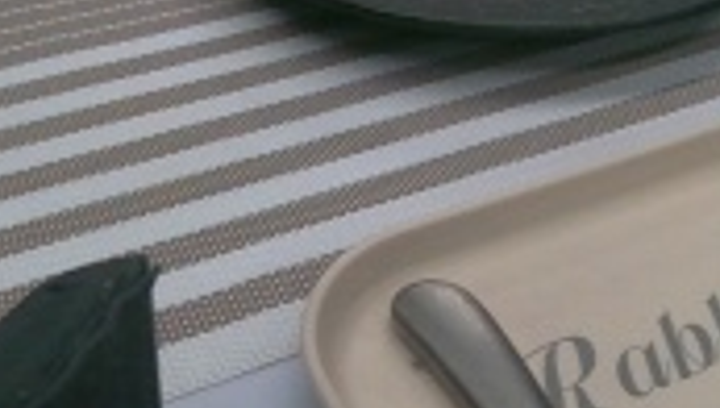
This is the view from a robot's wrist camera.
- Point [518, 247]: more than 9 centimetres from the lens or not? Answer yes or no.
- Yes.
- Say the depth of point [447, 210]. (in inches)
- 8.1 inches.
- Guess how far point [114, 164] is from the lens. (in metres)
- 0.244 metres.
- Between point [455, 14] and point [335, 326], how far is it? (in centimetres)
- 11.9 centimetres.
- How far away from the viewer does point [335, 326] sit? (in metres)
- 0.186 metres.
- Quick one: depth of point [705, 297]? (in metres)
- 0.197 metres.
